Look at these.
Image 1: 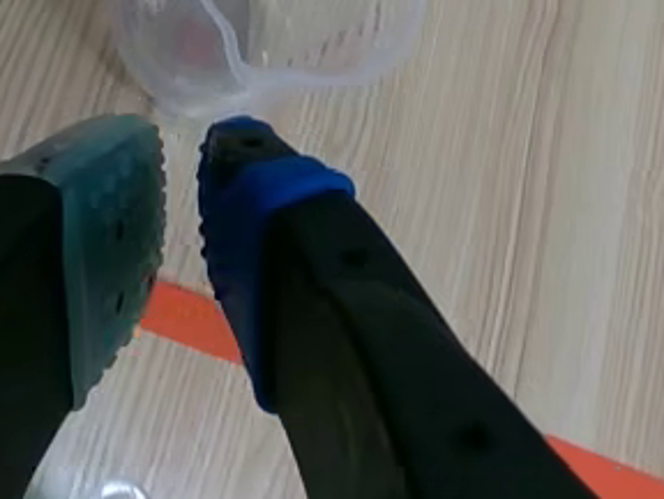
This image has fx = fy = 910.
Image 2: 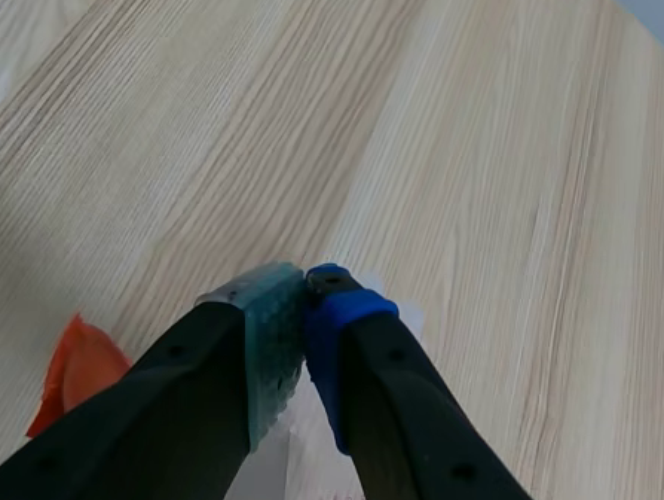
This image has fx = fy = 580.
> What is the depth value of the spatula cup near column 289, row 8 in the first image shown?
14.4 inches
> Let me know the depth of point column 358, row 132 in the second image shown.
14.3 inches
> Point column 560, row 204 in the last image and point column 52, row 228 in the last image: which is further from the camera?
point column 560, row 204 in the last image
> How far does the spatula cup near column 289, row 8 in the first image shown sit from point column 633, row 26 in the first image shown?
8.5 inches
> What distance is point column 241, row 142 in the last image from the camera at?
12.6 inches
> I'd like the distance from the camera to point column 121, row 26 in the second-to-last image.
12.7 inches
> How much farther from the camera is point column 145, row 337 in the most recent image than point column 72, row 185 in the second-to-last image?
6.5 inches
